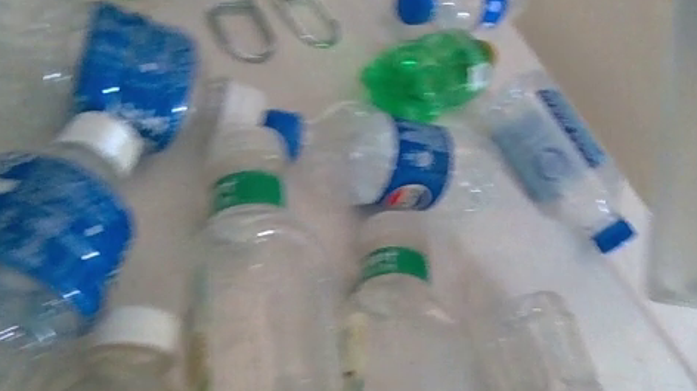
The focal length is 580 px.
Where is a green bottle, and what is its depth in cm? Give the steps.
Pixel: (423, 78)
Edge pixels: (415, 41), (449, 108)
Size in pixels = sqrt((449 - 415)^2 + (108 - 41)^2) = 75 px
True size ≈ 5.2 cm
Distance = focal length * true size / size in pixels = 580 * 5.2 / 75 = 40.2 cm
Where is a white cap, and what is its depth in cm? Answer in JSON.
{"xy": [101, 133], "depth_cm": 24.3}
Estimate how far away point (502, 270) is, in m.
0.42
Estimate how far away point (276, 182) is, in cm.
28.4
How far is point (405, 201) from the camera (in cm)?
35.6
